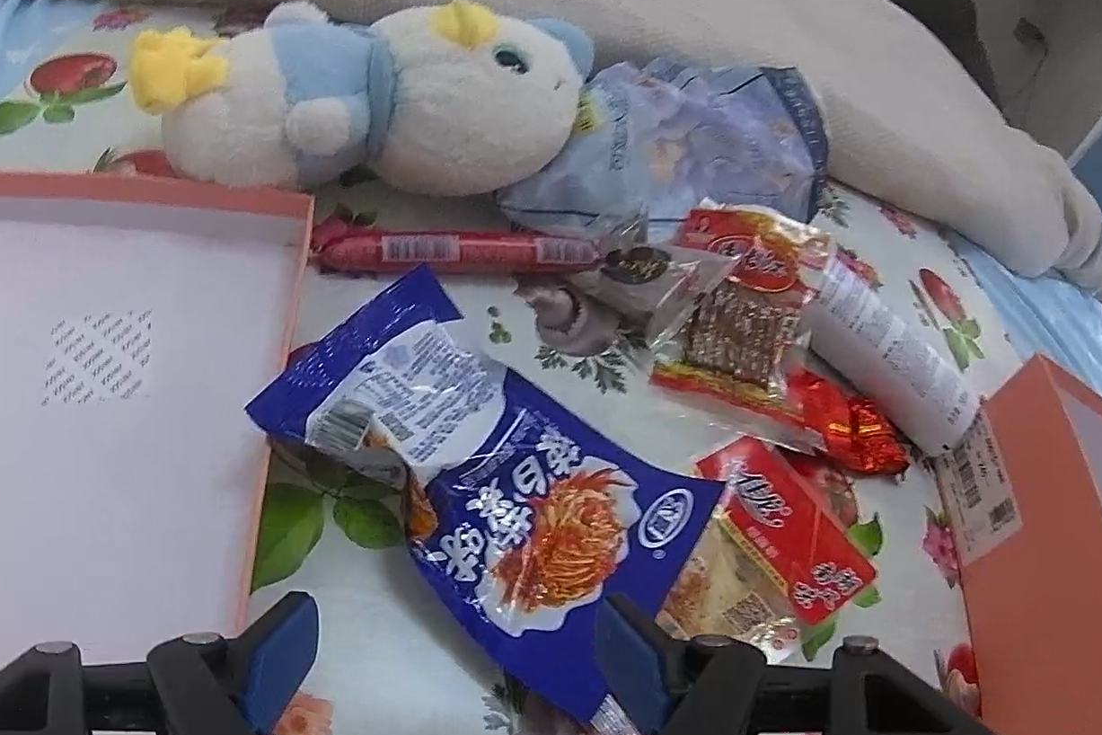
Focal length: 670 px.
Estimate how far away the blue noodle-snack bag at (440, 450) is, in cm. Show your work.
Actual span ≈ 16.8 cm
Edges: (305, 351), (658, 610)
Apparent span = √((658 - 305)² + (610 - 351)²) = 438 px
Distance from the camera = focal length × actual span / apparent span = 670 × 16.8 / 438 = 25.7 cm
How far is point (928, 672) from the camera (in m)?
0.293
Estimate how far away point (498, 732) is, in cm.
23.4
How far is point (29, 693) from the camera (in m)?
0.078
